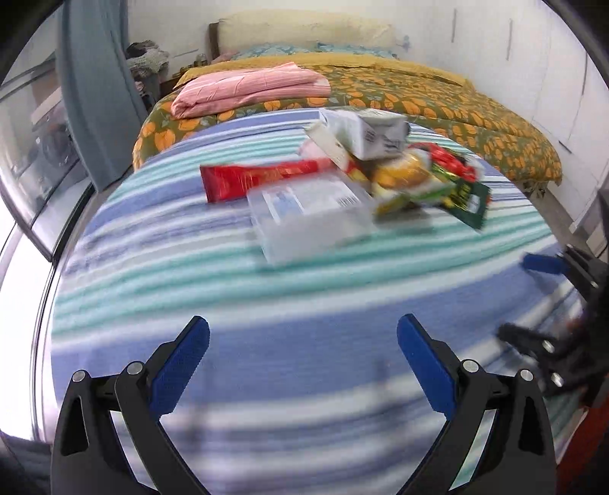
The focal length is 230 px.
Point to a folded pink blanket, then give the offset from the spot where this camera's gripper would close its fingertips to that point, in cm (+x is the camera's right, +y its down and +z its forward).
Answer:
(251,87), offset (-10.8, -38.2, 25.5)

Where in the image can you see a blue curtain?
[99, 95]

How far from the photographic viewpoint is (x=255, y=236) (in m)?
0.192

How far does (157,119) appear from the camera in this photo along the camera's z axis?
36.3 cm

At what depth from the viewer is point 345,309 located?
15.0 centimetres

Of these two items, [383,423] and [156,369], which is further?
[383,423]

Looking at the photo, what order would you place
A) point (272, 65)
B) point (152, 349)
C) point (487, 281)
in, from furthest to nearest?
1. point (272, 65)
2. point (487, 281)
3. point (152, 349)

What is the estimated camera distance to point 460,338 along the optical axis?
131mm

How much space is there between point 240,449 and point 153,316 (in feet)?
0.368

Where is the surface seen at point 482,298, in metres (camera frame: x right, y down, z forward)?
(0.147, 0.036, 0.148)

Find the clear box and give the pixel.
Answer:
[312, 213]

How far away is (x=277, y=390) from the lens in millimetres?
118

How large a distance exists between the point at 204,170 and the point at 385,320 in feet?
0.652

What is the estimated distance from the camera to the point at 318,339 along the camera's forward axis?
0.138m

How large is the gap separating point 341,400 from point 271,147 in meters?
0.296

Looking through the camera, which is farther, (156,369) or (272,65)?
(272,65)

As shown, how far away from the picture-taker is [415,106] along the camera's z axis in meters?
0.448

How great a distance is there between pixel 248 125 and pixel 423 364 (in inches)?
16.27

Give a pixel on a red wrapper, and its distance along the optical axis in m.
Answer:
(259,177), 0.197 m

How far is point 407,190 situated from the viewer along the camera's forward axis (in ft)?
0.583

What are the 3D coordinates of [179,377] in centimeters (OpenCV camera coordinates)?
(-5.0, 4.9, 7.4)
